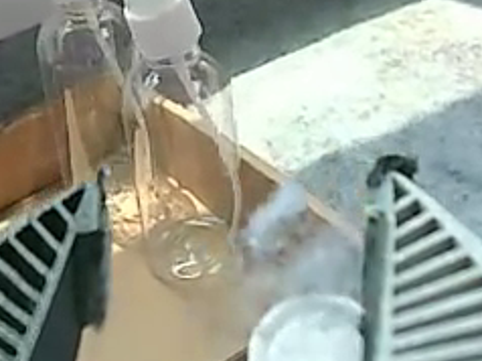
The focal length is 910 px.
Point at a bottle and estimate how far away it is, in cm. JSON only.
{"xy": [177, 82], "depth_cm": 31.1}
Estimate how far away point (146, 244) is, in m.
0.38
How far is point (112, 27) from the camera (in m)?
0.35
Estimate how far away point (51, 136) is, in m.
0.41
